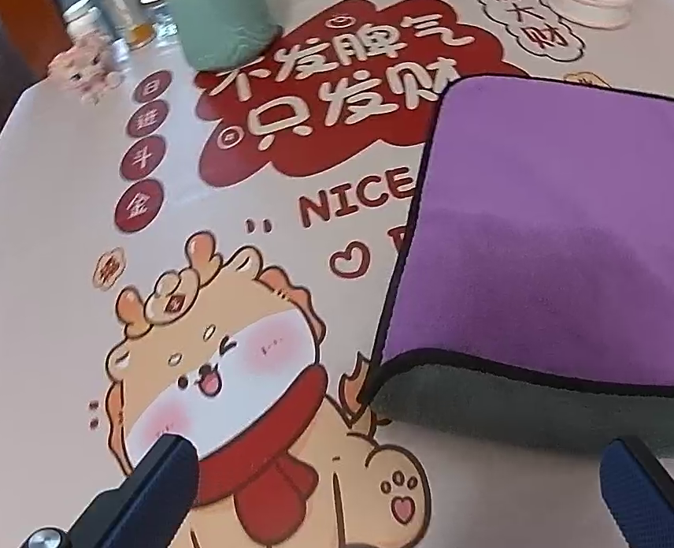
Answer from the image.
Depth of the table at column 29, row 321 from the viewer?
Looks like 0.392 meters.

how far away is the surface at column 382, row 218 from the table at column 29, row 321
About 0.338 meters apart.

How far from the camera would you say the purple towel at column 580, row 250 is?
0.311 meters, roughly.

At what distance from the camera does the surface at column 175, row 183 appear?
0.434 meters.

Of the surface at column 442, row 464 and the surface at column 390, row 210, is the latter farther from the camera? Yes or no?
yes

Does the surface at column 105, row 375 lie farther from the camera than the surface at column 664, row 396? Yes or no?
yes

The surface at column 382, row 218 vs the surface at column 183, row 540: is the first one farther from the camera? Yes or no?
yes

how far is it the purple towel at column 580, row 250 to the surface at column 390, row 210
Just about 0.144 meters.

